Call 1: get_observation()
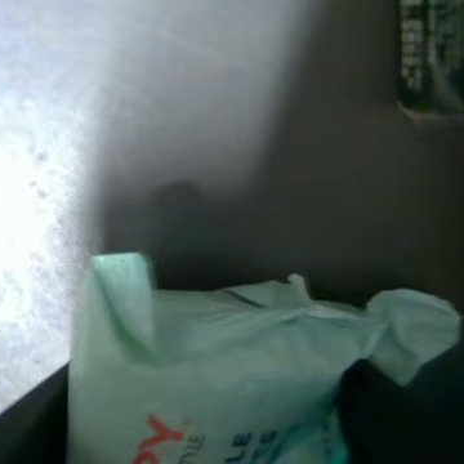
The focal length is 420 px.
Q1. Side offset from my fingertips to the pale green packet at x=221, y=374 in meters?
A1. right 0.003 meters

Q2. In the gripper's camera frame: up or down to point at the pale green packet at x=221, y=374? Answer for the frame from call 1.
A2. up

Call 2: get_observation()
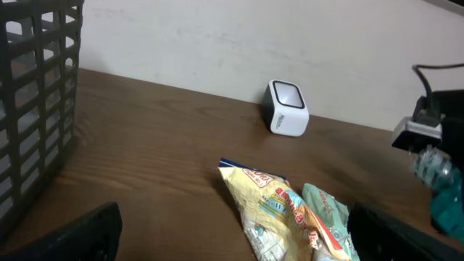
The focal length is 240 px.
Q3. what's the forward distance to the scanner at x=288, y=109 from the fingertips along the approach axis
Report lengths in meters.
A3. roughly 0.400 meters

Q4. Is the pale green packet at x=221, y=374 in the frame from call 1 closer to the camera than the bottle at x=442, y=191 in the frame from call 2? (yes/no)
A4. yes

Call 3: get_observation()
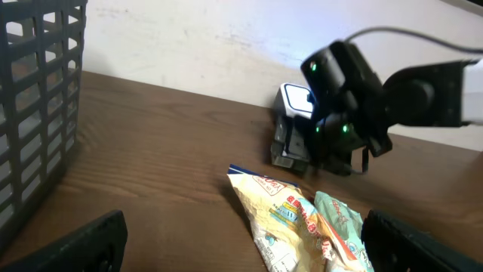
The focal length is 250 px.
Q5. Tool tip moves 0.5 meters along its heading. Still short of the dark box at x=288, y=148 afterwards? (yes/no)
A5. no

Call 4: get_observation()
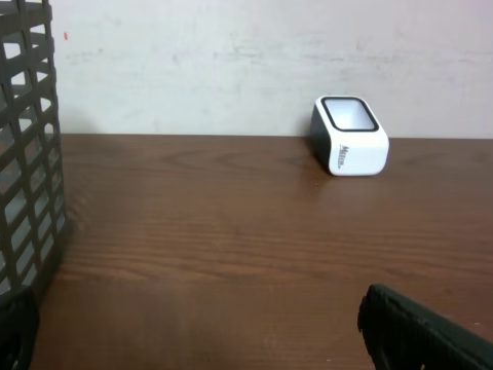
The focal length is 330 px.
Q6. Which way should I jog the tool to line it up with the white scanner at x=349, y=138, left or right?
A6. right

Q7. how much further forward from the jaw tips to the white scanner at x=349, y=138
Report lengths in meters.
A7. roughly 0.368 meters

